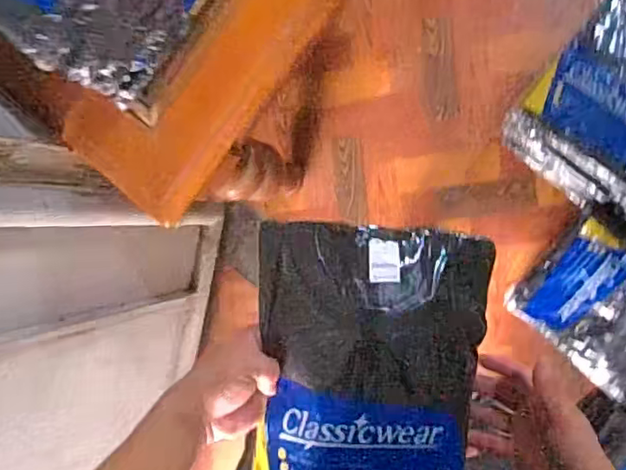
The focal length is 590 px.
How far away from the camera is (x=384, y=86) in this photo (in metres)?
1.280

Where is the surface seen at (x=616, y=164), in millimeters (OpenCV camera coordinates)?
(498, -115, 940)

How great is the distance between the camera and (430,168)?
1272 mm

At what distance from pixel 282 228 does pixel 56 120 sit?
44.9 centimetres

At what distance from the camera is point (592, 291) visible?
1.045 m

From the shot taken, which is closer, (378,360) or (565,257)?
(378,360)

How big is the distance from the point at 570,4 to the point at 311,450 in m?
1.100

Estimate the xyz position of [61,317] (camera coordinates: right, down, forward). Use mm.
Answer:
(-380, 126, 919)

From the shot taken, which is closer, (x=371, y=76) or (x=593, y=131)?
(x=593, y=131)

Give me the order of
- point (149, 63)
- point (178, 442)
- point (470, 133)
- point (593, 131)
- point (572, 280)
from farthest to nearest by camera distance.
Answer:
1. point (470, 133)
2. point (572, 280)
3. point (593, 131)
4. point (149, 63)
5. point (178, 442)

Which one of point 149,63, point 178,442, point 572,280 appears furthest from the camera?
point 572,280

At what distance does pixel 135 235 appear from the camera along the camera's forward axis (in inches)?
43.32

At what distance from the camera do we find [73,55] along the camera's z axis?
2.025ft

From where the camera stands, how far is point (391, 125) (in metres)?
1.292

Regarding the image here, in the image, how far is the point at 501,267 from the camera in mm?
1283

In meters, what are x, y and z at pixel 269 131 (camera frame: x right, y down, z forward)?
(-0.092, -0.225, 1.313)

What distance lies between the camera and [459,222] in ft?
4.137

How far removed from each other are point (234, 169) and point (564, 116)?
0.537 metres

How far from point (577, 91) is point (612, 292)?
37.4cm

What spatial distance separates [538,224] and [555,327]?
0.817 ft

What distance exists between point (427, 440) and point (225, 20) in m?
0.563

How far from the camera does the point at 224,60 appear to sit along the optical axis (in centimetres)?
79.9

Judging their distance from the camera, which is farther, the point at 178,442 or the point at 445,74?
the point at 445,74
